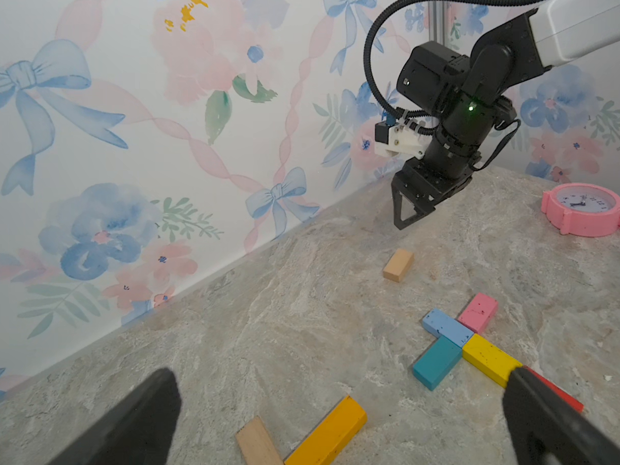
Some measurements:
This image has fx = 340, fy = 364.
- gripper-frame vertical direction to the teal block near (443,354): Down
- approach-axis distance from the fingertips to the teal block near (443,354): 8.7 inches
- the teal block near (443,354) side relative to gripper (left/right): Right
